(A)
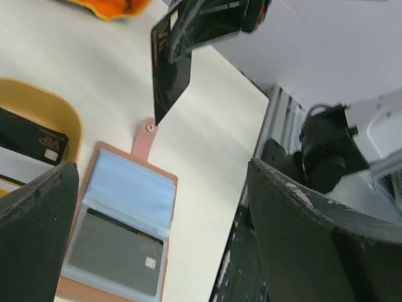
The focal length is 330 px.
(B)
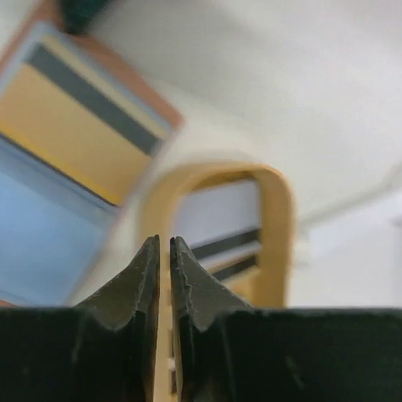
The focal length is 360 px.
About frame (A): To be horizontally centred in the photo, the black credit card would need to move right.
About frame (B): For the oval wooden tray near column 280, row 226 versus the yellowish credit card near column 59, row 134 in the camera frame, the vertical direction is down.
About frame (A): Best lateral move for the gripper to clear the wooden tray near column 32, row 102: right.
